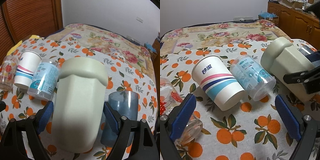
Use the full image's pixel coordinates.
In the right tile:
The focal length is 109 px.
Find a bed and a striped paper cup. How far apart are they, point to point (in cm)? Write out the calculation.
Bed: at (218, 34), depth ≈ 105.4 cm
Striped paper cup: at (217, 81), depth ≈ 16.6 cm
Offset across the image ≈ 36.2 cm
Depth offset = 105.4 − 16.6 = 88.8 cm
Distance = √(offset across the image² + depth offset²) = √(36.2² + 88.8²) = 95.9 cm
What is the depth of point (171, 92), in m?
0.15
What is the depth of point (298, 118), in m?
0.07
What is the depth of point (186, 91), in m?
0.21
